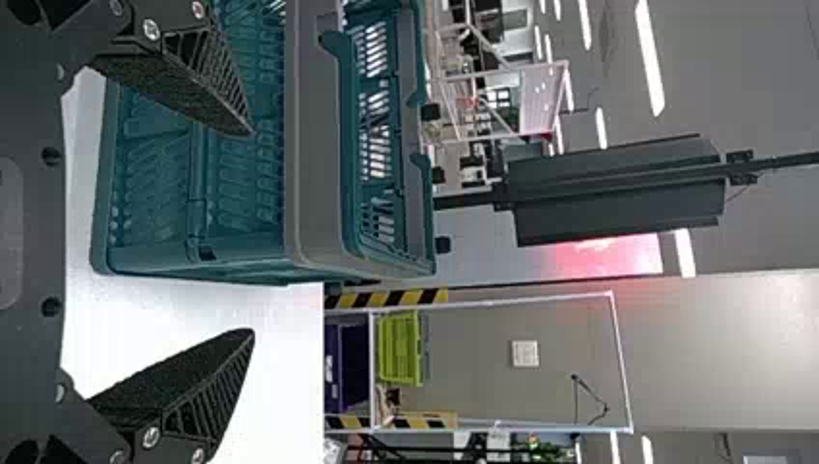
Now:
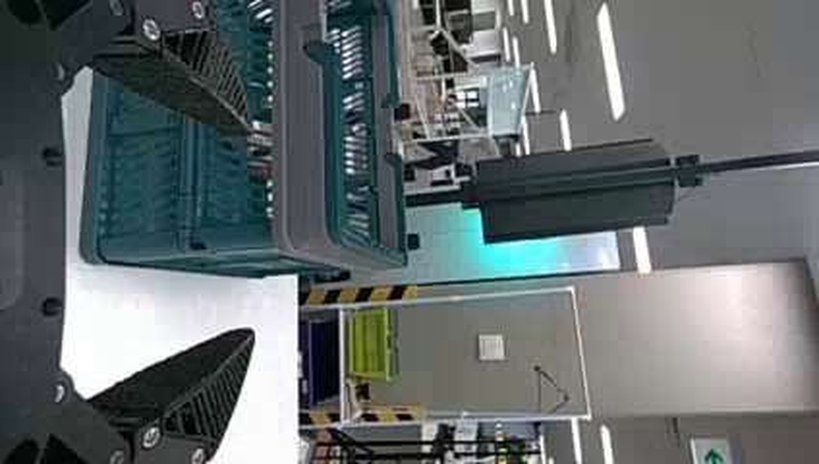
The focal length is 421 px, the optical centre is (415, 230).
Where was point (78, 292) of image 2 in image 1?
[87, 300]
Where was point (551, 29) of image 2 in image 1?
[585, 27]
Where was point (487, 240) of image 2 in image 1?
[521, 243]
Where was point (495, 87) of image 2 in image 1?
[527, 86]
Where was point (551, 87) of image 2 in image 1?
[585, 85]
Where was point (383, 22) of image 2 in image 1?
[409, 16]
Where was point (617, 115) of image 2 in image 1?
[657, 112]
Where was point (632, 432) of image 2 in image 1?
[677, 444]
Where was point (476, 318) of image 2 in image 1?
[509, 323]
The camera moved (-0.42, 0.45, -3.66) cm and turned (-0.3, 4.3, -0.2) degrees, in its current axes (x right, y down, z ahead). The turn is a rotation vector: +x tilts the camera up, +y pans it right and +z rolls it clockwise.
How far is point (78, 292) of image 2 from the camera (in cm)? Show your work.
Same point in image 1: (87, 300)
Lens distortion: small
Without the rotation = (87, 300) rotated by (0.3, -4.3, 0.2) degrees = (33, 301)
Parallax in x = 33 − 78 = -45 px
Pixels from centre = 33 − 415 = -382 px
Depth = (focal length × move right − pixels from centre × move ahead) / parallax = (421 × (-0.42) − (-382) × (-3.66)) / (-45) = (-176.82 − 1398.12) / (-45) = -1574.94 / (-45) = 35.0 cm
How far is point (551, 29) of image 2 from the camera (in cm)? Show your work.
Same point in image 1: (585, 27)
Lens distortion: small
Without the rotation = (585, 27) rotated by (0.3, -4.3, 0.2) degrees = (550, 30)
Parallax in x = 550 − 551 = -1 px, too small to triangulate
Estimated depth ≈ 624.9 cm
